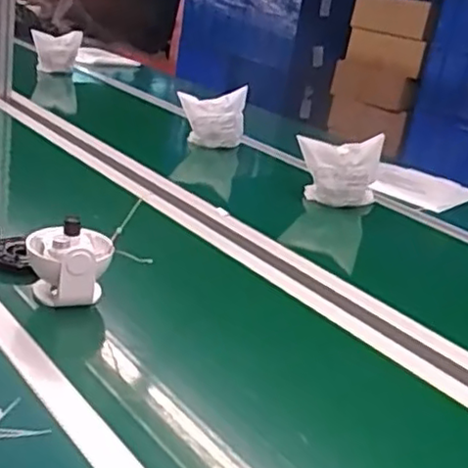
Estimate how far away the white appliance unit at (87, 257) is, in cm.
95.1
